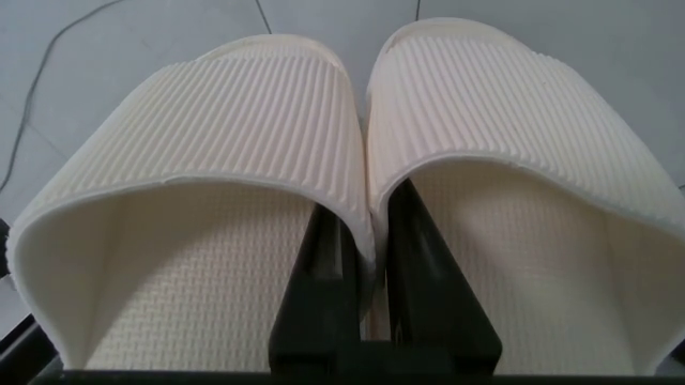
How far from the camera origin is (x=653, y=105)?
0.992 ft

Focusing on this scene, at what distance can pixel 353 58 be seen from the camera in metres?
0.457

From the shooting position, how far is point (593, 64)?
0.314 meters

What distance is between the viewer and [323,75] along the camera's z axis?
12.7 centimetres
